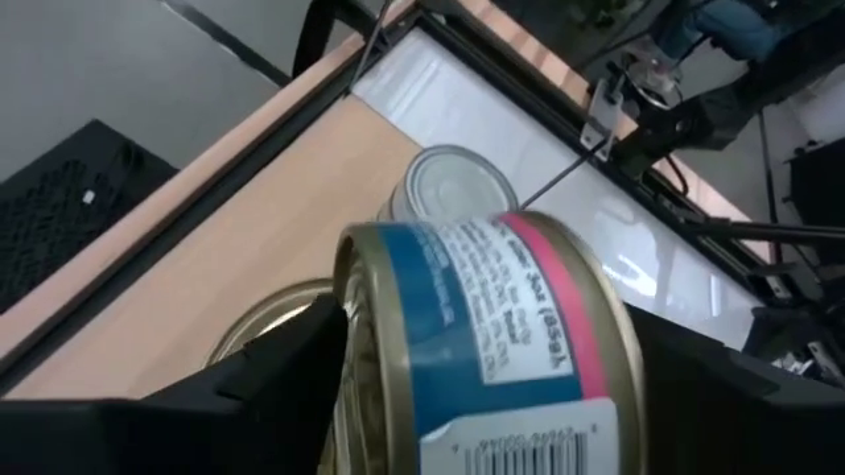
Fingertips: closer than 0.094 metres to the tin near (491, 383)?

Yes

